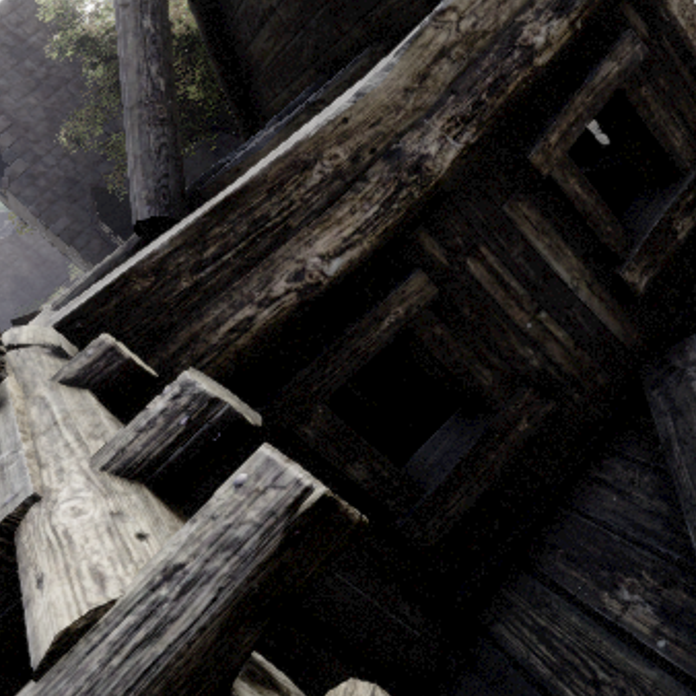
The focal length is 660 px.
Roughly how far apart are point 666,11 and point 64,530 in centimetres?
503

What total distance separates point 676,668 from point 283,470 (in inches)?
109

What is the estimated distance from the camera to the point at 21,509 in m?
2.11

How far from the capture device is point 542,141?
4248mm

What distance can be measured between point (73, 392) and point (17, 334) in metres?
1.28

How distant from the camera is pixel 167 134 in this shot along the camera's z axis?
6.10 m

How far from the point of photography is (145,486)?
7.06 ft

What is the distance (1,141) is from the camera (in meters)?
23.9

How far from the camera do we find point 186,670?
4.84 feet

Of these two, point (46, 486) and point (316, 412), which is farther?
point (316, 412)

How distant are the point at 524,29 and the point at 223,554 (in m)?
3.98

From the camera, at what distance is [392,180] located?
13.1ft

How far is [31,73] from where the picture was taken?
953 inches

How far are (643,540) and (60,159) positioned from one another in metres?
24.9

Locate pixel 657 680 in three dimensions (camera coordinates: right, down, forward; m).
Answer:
(1.60, 1.72, 3.17)

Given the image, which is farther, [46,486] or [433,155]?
[433,155]

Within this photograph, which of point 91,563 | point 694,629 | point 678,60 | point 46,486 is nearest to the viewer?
point 91,563

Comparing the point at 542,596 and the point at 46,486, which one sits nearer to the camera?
the point at 46,486

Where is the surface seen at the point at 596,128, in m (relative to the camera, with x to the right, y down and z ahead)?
(4.00, -3.52, 10.06)

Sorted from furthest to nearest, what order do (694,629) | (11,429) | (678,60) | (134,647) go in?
1. (678,60)
2. (694,629)
3. (11,429)
4. (134,647)

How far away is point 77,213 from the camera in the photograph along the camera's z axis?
24.9 metres

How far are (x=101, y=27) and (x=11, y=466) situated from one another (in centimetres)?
1762

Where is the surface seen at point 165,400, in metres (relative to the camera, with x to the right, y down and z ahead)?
(-0.56, 0.17, 2.24)
